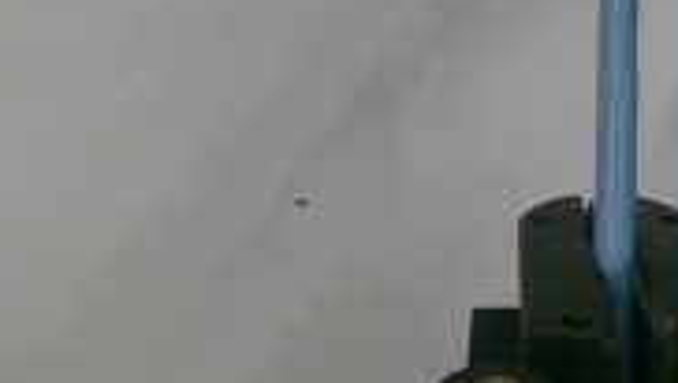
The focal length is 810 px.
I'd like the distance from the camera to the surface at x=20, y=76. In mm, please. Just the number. 204
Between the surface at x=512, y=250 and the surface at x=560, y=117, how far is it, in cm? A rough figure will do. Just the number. 3
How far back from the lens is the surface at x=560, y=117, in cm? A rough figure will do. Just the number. 16
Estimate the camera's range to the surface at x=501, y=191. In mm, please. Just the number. 158
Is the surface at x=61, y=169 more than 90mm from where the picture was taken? yes
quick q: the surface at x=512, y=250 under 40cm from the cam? yes
